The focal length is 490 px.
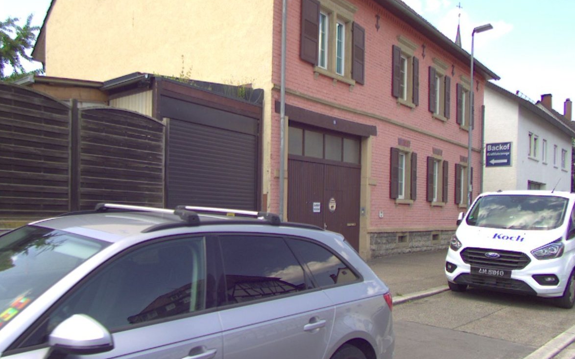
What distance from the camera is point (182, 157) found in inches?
356

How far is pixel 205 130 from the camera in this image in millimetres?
9615

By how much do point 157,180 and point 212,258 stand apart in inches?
207

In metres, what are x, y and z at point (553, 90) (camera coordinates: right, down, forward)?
(24.42, -7.87, 50.03)

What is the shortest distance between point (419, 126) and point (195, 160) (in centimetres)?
1020

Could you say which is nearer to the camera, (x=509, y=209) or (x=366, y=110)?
(x=509, y=209)

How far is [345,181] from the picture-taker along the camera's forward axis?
1389cm

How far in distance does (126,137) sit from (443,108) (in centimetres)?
1459

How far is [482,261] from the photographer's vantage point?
8.94m

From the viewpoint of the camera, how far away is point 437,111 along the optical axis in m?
18.5

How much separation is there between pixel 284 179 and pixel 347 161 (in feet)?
11.3

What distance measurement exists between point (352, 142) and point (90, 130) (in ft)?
30.0

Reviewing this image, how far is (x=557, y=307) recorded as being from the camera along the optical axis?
853cm

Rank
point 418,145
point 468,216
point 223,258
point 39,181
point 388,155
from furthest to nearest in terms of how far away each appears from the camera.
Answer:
point 418,145 → point 388,155 → point 468,216 → point 39,181 → point 223,258

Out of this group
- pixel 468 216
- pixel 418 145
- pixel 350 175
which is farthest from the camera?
pixel 418 145

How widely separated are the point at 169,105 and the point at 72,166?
244 cm

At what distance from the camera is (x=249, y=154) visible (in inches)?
421

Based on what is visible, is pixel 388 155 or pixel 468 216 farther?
pixel 388 155

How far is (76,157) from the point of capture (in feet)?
22.5

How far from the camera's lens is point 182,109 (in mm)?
9053

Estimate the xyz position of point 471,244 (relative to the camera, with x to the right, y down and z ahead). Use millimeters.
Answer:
(3182, 1122, 9027)

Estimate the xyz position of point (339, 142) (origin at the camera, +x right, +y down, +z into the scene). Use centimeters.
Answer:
(153, -107, 1534)

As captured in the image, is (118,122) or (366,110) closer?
(118,122)
